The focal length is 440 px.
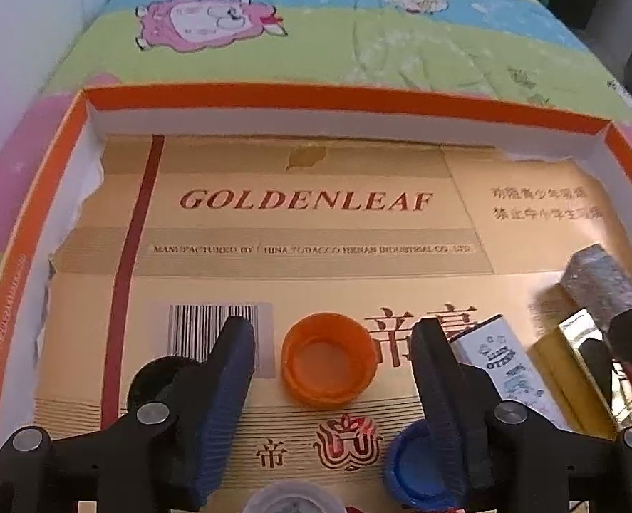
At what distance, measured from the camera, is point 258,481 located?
12.5 centimetres

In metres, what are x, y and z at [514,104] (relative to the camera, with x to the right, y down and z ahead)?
(0.107, -0.081, 0.210)

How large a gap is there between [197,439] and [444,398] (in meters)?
0.050

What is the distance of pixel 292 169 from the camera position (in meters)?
0.204

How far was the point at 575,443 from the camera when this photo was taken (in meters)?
0.069

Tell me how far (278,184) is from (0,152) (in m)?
0.174

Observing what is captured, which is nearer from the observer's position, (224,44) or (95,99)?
(95,99)

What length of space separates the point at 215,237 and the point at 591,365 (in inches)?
6.15

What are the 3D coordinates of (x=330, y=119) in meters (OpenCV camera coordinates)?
(0.007, -0.067, 0.209)

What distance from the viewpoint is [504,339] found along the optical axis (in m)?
0.147

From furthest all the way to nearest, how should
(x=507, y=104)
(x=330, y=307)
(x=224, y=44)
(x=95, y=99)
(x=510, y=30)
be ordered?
(x=510, y=30)
(x=224, y=44)
(x=507, y=104)
(x=95, y=99)
(x=330, y=307)

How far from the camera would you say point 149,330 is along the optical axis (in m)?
0.146

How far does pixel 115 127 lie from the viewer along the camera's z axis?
19.9cm

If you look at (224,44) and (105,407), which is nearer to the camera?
(105,407)

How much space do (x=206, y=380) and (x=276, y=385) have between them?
2.09 inches

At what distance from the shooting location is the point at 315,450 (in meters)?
0.132

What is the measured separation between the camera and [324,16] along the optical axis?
1.041 ft

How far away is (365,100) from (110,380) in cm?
16.6

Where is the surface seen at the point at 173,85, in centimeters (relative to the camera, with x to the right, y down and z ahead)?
(-6.8, -7.9, 18.8)

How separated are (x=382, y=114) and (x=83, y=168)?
0.149 metres

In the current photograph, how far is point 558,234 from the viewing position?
198mm

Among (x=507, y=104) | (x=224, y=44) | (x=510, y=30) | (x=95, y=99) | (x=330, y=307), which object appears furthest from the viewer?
(x=510, y=30)

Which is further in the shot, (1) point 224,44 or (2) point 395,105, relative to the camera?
(1) point 224,44
